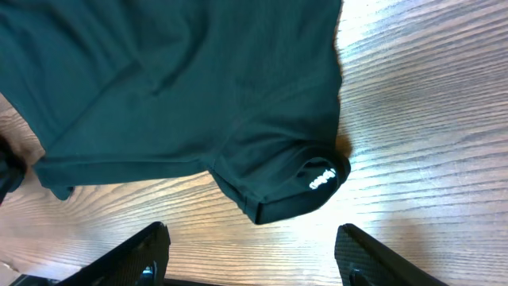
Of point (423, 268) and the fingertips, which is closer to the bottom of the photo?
Point (423, 268) is closer to the bottom edge than the fingertips.
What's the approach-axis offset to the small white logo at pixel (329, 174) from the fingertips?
Estimated 13.2 cm.
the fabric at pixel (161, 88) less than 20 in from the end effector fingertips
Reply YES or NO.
YES
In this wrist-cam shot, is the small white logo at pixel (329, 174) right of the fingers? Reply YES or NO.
YES
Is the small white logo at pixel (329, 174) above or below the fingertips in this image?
The small white logo at pixel (329, 174) appears above the fingertips in the image.
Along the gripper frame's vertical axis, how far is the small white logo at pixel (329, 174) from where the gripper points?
Move the gripper 5.4 cm down.
